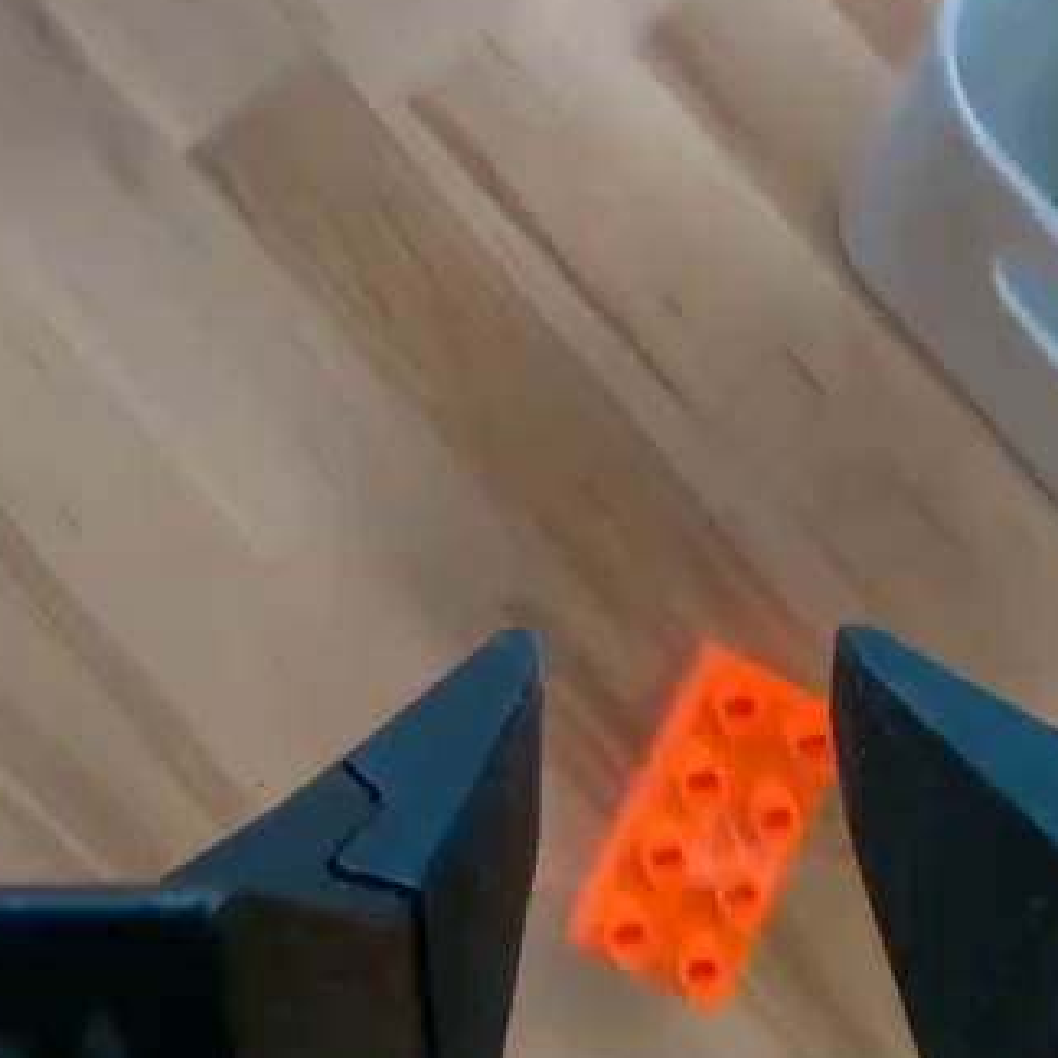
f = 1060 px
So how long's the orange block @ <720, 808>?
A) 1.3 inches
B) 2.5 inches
B
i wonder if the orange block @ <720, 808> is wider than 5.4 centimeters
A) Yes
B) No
B
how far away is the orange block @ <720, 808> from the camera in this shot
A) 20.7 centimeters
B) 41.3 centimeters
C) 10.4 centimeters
A
